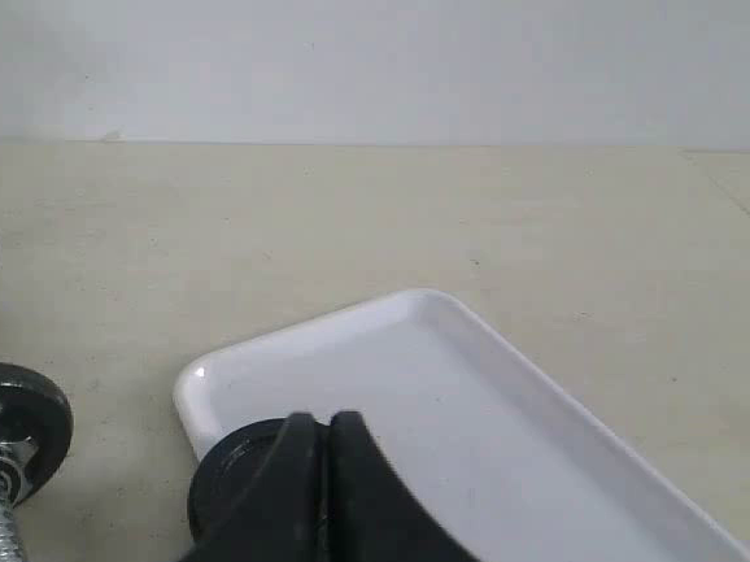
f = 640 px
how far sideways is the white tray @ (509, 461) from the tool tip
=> right by 9.6 cm
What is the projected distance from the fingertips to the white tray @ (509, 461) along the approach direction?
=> 18.4 cm
